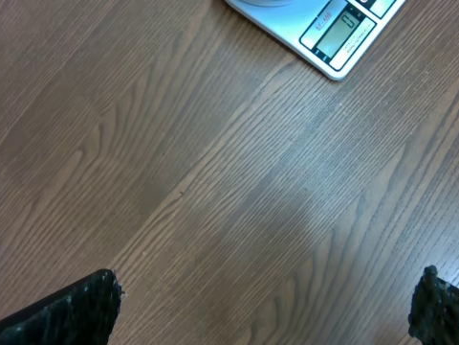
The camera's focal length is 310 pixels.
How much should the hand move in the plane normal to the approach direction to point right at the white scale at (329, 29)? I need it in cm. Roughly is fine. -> 6 centimeters right, then 6 centimeters up
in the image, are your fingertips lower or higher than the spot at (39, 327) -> higher
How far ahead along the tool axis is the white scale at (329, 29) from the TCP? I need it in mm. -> 294 millimeters
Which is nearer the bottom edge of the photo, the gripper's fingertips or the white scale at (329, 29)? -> the gripper's fingertips
